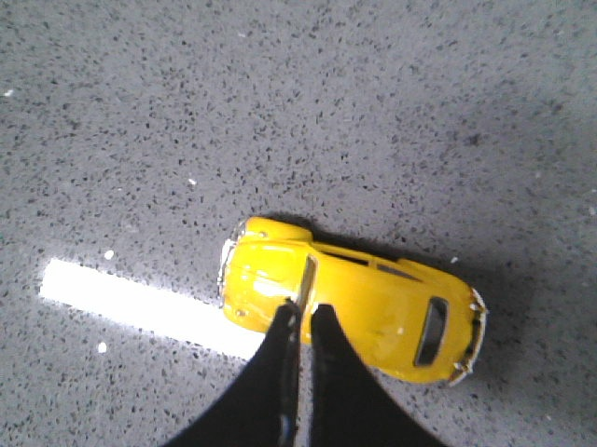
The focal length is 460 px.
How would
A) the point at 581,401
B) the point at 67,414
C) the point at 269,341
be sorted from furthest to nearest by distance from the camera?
the point at 67,414
the point at 581,401
the point at 269,341

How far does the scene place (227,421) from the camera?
6.9 cm

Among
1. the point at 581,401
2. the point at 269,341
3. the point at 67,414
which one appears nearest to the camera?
the point at 269,341

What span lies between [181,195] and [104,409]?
105 millimetres

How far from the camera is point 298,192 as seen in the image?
0.21 metres

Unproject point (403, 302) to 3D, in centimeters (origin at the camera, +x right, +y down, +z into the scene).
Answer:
(3.7, 3.2, 16.7)

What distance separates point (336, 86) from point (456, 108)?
0.06m

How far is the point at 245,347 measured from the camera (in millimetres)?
209

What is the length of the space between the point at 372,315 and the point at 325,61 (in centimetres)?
12.2

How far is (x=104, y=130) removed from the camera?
0.23 meters

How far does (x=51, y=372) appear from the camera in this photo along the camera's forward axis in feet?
0.71

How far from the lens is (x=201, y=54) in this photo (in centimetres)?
22.5

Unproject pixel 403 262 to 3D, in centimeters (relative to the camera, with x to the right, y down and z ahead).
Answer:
(4.3, 2.1, 19.3)

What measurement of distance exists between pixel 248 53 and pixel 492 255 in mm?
147

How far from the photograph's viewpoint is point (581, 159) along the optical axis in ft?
0.66

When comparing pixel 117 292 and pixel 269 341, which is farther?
pixel 117 292

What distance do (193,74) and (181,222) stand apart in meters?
0.07

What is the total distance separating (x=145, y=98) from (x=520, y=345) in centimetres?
20.6

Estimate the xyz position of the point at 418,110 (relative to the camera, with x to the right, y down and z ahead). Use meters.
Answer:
(0.054, -0.048, 0.211)

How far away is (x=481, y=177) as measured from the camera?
0.20m

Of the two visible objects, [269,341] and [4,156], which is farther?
[4,156]

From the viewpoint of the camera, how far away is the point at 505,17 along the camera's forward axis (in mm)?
211

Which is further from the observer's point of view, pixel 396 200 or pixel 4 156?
pixel 4 156
